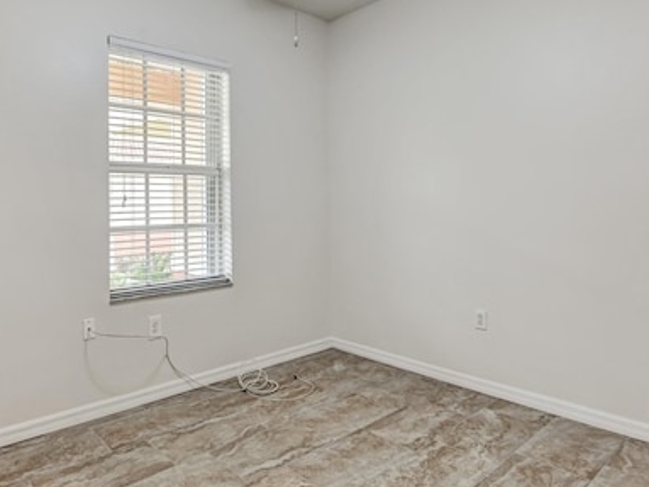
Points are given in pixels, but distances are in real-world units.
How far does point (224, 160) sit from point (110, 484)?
1.94 metres

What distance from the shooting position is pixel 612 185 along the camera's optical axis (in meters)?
2.69

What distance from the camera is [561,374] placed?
9.67 ft

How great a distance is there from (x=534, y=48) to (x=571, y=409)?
1942 millimetres

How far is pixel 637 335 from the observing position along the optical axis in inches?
106

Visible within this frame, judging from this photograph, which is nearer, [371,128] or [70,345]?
[70,345]

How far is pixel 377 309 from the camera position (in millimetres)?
3736

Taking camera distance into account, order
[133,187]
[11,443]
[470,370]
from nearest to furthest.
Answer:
[11,443], [133,187], [470,370]

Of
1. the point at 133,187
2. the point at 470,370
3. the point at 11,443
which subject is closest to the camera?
the point at 11,443

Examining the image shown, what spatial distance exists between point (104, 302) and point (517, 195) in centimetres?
239

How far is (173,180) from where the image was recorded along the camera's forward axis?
2.96 meters

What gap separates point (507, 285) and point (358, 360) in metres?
1.20

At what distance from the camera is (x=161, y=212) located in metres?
2.90

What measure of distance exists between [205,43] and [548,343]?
8.67ft

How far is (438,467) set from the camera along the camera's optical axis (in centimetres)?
235

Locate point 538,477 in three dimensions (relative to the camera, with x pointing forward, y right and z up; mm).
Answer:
(2317, 858, -955)

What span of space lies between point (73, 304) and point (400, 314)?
84.2 inches

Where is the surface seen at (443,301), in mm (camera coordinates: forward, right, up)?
(3383, 730, -353)

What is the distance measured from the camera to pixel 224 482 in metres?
2.11

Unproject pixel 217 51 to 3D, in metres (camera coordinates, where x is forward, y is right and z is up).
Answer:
(3.06, -0.69, 1.24)

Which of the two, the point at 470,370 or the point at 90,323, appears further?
the point at 470,370

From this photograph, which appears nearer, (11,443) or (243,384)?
(11,443)

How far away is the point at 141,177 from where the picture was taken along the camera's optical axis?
109 inches
